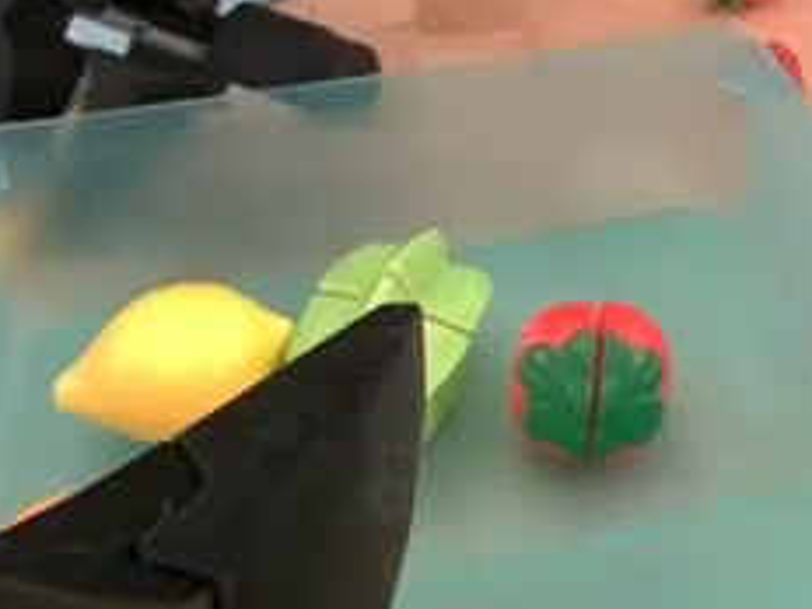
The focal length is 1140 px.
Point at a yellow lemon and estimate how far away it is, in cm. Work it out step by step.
Location: (187, 344)
Edge pixels: (85, 414), (254, 302)
Size in the image = sqrt((254 - 85)^2 + (414 - 302)^2) = 203 px
True size: about 5.2 cm
Depth = focal length * true size / size in the image = 1140 * 5.2 / 203 = 29.2 cm
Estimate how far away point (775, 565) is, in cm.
23.6
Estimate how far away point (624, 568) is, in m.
0.220
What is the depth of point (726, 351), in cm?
34.7
